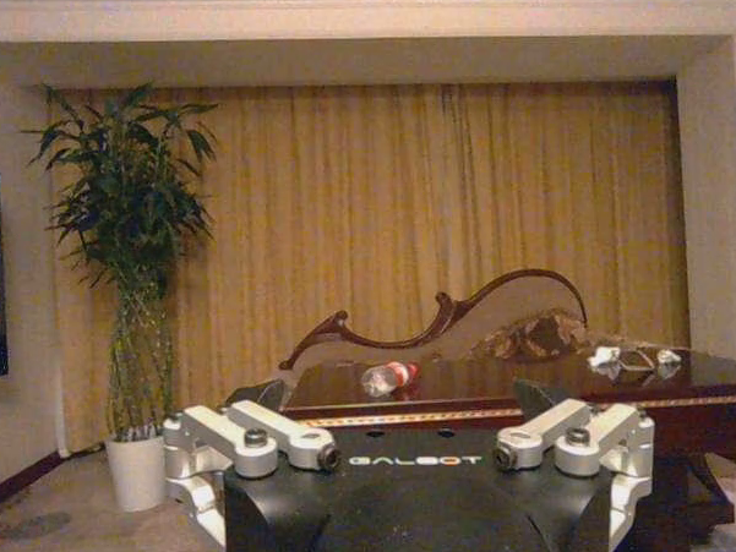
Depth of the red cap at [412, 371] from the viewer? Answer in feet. approx. 4.0 feet
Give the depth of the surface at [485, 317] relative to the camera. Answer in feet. approx. 8.6 feet
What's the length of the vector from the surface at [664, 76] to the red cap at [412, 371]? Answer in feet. approx. 10.0 feet
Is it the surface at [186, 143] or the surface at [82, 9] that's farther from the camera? the surface at [186, 143]
